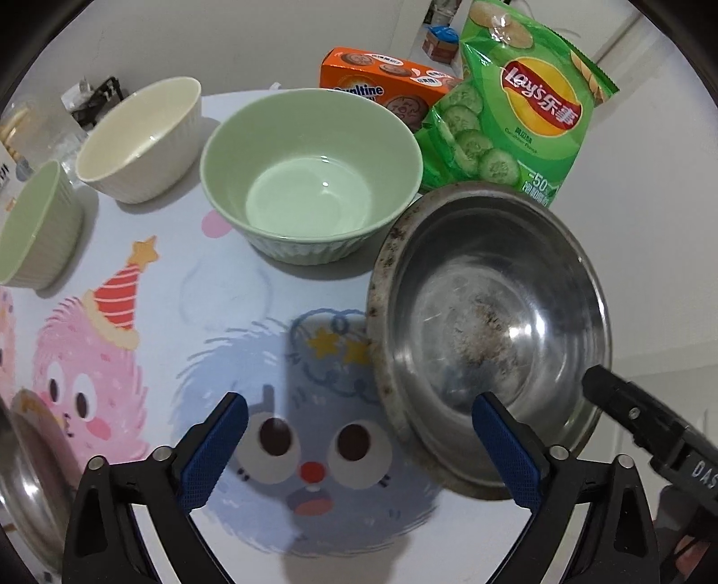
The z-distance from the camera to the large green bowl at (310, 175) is 185 millimetres.
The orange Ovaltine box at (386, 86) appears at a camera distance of 166 millimetres.
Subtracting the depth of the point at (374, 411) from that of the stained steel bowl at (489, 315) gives 26 millimetres.
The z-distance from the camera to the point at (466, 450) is 139 millimetres.
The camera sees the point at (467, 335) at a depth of 180 millimetres.
